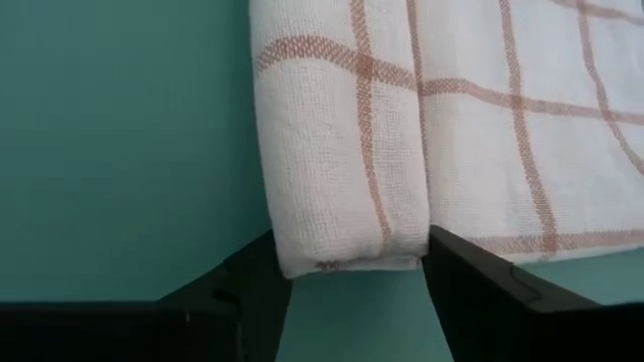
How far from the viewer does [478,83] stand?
14.4 centimetres

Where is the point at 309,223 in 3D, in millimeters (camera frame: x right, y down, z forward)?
(-4, 10, 82)

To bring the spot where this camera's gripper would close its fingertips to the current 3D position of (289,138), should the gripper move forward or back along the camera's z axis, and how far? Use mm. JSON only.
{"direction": "back", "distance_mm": 23}

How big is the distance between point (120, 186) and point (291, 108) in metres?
0.061

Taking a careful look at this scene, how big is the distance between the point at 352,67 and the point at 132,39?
76mm

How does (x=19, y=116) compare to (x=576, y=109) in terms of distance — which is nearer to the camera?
(x=19, y=116)

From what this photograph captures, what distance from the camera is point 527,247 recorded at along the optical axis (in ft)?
0.446

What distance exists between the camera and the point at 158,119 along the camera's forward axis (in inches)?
4.29

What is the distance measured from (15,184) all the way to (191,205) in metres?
0.049

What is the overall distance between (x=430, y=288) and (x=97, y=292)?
0.099 meters

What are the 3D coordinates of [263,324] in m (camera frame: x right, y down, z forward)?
(-0.014, 0.032, 0.073)

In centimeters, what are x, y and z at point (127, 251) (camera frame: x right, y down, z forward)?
(-6.1, 2.1, 10.0)

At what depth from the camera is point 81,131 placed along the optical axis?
10.1cm

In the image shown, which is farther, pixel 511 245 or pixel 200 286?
pixel 511 245

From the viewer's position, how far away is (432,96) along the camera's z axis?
0.432 ft

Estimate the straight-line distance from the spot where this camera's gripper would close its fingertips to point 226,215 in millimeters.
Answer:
45

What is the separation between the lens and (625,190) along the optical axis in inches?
6.61

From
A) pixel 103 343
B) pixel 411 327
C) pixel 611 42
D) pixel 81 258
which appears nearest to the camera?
pixel 103 343

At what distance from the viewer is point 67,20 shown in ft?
0.346

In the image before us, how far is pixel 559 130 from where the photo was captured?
162 mm

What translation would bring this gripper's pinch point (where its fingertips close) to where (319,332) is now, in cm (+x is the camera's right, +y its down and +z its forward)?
(-1.2, 3.5, 0.8)

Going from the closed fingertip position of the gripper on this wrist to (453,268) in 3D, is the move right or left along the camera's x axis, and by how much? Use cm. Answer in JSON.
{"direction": "right", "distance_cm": 2.3}

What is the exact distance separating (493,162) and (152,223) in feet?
0.439

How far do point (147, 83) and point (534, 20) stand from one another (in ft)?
0.604

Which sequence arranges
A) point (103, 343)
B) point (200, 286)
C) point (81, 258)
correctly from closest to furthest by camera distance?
1. point (103, 343)
2. point (200, 286)
3. point (81, 258)

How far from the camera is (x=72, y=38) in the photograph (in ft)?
0.344
